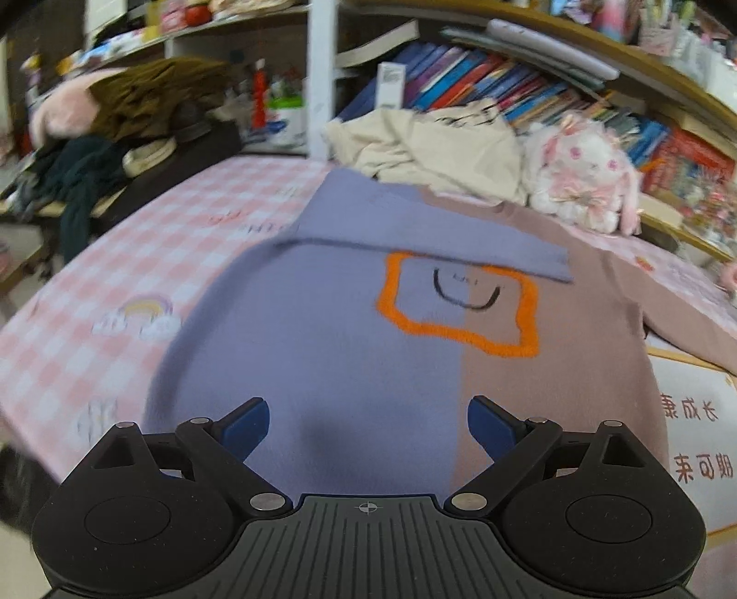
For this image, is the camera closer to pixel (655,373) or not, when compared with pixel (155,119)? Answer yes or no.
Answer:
yes
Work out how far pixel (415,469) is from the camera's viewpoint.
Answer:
167 mm
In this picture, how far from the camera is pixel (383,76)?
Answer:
458 mm
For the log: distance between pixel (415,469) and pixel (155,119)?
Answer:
623 mm
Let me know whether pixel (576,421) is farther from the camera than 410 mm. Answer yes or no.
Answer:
no
